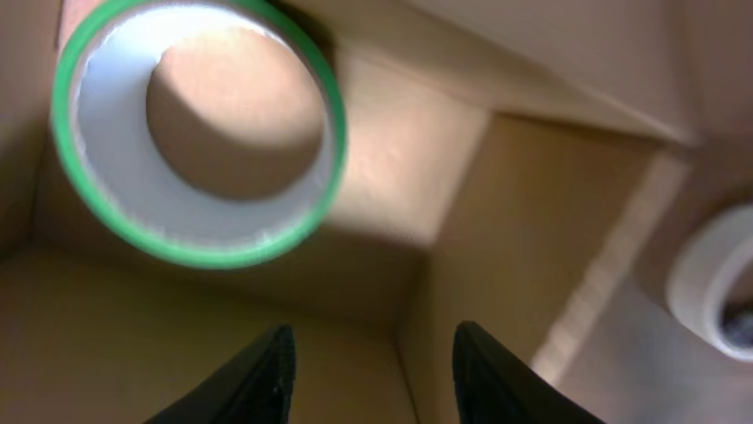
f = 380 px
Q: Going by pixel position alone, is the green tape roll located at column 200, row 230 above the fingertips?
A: Yes.
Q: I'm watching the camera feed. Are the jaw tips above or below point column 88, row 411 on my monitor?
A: In the photo, the jaw tips are above point column 88, row 411.
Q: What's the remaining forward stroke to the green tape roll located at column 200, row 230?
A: 6.0 cm in the pointing direction.
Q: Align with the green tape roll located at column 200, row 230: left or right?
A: It's left for the green tape roll located at column 200, row 230.
